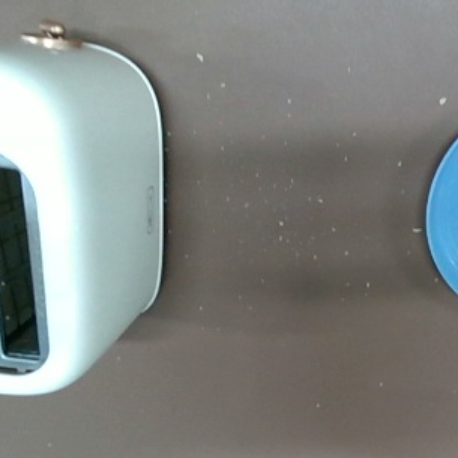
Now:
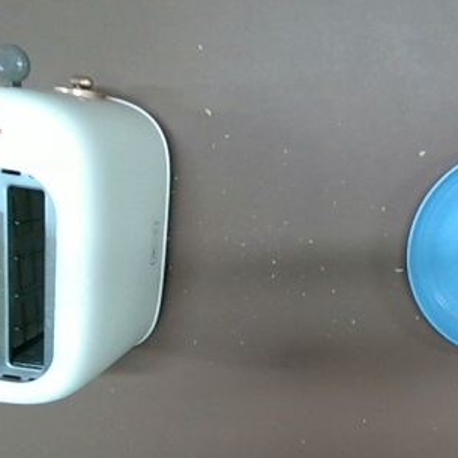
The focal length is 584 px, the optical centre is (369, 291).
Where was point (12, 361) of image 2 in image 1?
[6, 351]
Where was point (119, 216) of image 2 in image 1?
[107, 191]
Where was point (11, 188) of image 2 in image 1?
out of view
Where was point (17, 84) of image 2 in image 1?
out of view
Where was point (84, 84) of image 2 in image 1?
[56, 32]
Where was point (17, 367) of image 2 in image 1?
[12, 358]
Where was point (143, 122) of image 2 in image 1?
[126, 74]
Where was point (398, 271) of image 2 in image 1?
[416, 231]
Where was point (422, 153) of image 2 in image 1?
[443, 101]
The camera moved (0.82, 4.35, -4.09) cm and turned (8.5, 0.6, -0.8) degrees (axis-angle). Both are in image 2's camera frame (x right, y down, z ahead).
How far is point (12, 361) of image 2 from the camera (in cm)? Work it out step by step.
Same point in image 1: (6, 351)
Lens distortion: too large to triangulate
Estimated depth ≈ 41.9 cm
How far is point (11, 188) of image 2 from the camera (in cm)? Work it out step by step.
Same point in image 1: out of view, so can't triangulate
Estimated depth ≈ 38.8 cm
